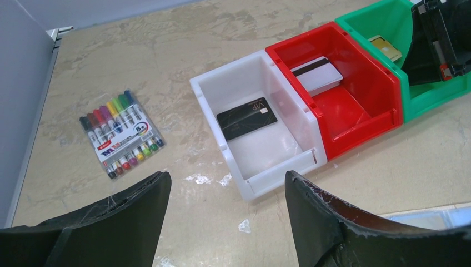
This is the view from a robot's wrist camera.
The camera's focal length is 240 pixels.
If I'm looking through this camera, how far away is the marker pack near x=125, y=137?
0.38 meters.
What's the minimum gripper opening that fits around the marker pack near x=125, y=137?
0.10 meters.
How far off is the black card near x=249, y=117 from the white bin near x=280, y=148?
0.07 meters.
distance camera the white bin
0.36 meters.
